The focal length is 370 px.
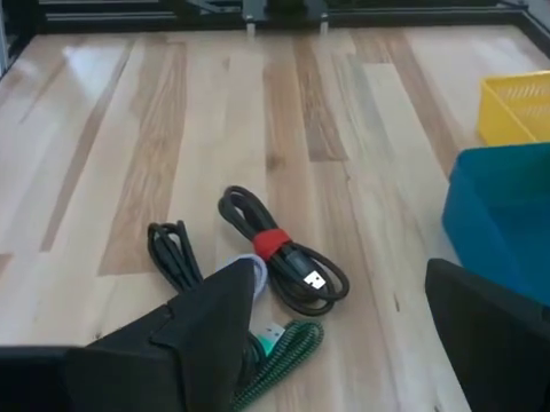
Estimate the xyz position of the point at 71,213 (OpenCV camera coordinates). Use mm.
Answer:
(-178, 7, 343)

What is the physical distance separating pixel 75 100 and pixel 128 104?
0.214ft

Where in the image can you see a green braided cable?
(285, 348)

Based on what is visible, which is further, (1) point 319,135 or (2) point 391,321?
(1) point 319,135

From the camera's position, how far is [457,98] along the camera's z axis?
1.429ft

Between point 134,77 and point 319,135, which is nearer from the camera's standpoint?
point 319,135

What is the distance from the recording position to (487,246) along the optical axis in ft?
0.791

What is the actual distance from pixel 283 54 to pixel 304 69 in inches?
1.87

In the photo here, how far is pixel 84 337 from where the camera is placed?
269mm

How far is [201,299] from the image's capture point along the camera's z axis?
7.9 cm

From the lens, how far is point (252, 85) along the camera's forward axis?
0.464 metres

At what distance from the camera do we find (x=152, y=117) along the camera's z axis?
1.403ft

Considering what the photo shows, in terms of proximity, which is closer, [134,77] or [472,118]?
[472,118]

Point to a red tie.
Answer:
(269, 242)

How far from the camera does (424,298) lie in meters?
0.275

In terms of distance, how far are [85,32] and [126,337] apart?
0.615m

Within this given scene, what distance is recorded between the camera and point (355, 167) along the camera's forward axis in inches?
14.45

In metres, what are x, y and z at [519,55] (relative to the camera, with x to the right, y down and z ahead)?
(0.346, -0.214, 0.499)

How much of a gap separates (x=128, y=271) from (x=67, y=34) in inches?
17.03
